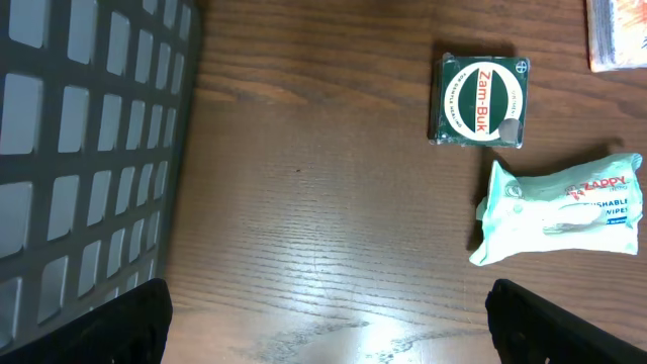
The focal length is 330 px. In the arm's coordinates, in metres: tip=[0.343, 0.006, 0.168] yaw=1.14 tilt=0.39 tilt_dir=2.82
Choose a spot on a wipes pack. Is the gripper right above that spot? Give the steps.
Wipes pack: pixel (571, 208)
Where the gripper would land: (333, 208)
Error right in the picture ≈ 0.164 m
Error up in the picture ≈ 0.009 m
Picture right, in the arm's axes = (cos(yaw), sin(yaw)) = (cos(1.14), sin(1.14)) = (0.418, 0.909)
Picture up, in the arm's axes = (-sin(yaw), cos(yaw)) = (-0.909, 0.418)
Move = error right * picture right + error up * picture up = 0.164 * (0.418, 0.909) + 0.009 * (-0.909, 0.418) = (0.060, 0.153) m
Goal = tip + move = (0.343, 0.006) + (0.060, 0.153) = (0.403, 0.159) m
Distance to move = sqrt(0.060^2 + 0.153^2) = 0.164 m
Lined up (within 0.02 m)? 0.164 >= 0.02, so no
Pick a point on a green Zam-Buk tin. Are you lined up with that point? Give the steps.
Green Zam-Buk tin: pixel (479, 96)
Where the gripper would land: (333, 208)
Error right in the picture ≈ 0.102 m
Error up in the picture ≈ 0.087 m
Picture right, in the arm's axes = (cos(yaw), sin(yaw)) = (cos(1.14), sin(1.14)) = (0.418, 0.909)
Picture up, in the arm's axes = (-sin(yaw), cos(yaw)) = (-0.909, 0.418)
Move = error right * picture right + error up * picture up = 0.102 * (0.418, 0.909) + 0.087 * (-0.909, 0.418) = (-0.036, 0.129) m
Goal = tip + move = (0.343, 0.006) + (-0.036, 0.129) = (0.307, 0.135) m
Distance to move = sqrt((-0.036)^2 + 0.129^2) = 0.134 m
Lined up (within 0.02 m)? 0.134 >= 0.02, so no
